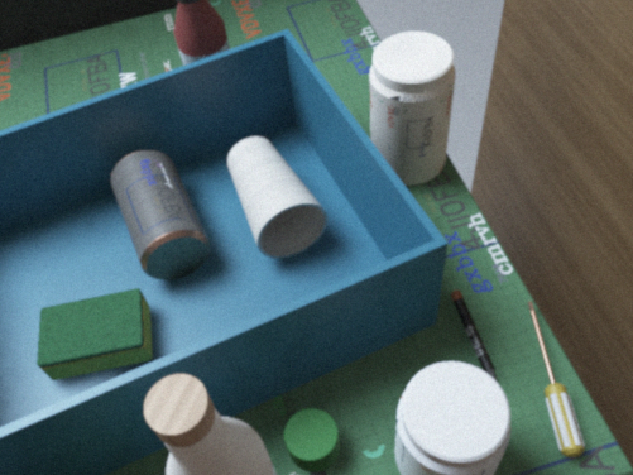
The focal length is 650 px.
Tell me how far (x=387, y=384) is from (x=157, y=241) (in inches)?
9.25

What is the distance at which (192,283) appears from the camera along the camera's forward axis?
2.016 ft

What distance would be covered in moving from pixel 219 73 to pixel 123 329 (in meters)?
0.267

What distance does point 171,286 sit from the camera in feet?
2.016

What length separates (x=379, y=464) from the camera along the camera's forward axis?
500 millimetres

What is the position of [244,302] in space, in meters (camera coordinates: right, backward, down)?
(-0.067, -0.597, 0.061)

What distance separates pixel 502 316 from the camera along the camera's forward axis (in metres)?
0.570

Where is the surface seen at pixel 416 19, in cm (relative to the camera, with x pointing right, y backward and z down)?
(36.2, -238.1, -78.9)

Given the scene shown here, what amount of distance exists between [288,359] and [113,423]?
0.138 m

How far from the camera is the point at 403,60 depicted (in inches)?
22.87

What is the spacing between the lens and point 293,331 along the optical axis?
18.64 inches

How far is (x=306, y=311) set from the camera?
0.460 m

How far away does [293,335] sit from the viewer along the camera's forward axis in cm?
47.8

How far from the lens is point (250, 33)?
85.0 centimetres

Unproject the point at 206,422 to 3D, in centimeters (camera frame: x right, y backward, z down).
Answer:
(-5.1, -29.8, 8.7)
